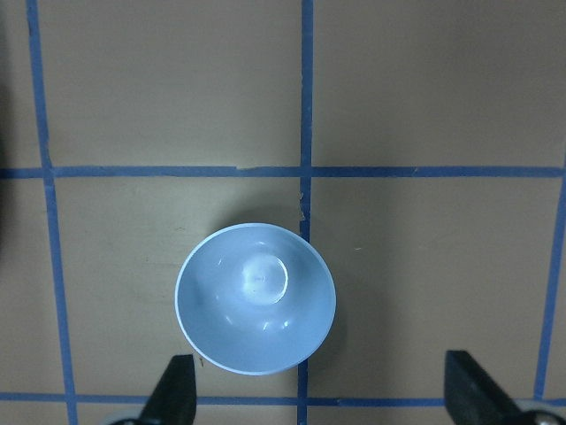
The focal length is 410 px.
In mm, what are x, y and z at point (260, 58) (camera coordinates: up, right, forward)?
(134, -21, 353)

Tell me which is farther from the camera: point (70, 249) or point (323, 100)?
point (70, 249)

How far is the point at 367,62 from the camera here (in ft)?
1.157

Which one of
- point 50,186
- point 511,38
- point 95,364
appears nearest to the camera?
point 511,38

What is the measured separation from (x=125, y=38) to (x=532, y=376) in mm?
500

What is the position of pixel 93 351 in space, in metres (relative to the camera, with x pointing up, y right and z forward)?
(-0.136, -0.192, 0.409)

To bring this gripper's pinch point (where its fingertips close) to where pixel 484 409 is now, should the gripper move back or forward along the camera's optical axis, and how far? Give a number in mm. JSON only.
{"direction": "back", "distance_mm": 45}

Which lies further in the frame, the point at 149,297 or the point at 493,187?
the point at 149,297

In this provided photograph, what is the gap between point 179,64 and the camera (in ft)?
1.164

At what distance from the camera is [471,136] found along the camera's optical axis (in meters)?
0.363

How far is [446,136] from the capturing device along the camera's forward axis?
1.193 feet

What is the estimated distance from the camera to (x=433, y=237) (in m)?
0.382

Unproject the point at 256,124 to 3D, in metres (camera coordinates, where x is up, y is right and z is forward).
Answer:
(0.080, -0.025, 0.364)

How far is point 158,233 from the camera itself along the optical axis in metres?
0.385

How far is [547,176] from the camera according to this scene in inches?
14.53

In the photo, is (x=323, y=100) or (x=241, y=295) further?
(x=241, y=295)

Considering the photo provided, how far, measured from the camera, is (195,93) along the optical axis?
35.9 cm

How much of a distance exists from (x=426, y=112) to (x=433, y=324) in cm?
20.2

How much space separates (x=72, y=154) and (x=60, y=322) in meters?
0.166

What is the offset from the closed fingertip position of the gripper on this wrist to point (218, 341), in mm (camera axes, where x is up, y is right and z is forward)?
(-54, -70, 198)

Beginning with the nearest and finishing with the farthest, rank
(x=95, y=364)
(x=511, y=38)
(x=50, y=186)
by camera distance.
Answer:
(x=511, y=38), (x=50, y=186), (x=95, y=364)

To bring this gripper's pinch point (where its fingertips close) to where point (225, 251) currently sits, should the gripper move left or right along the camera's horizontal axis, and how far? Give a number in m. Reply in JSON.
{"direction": "left", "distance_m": 0.067}

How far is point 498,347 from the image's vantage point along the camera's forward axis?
40.3 centimetres

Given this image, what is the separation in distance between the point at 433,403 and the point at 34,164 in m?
0.450

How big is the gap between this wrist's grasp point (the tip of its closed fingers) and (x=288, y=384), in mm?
281

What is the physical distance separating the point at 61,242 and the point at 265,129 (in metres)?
0.220

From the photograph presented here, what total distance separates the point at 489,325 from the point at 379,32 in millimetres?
292
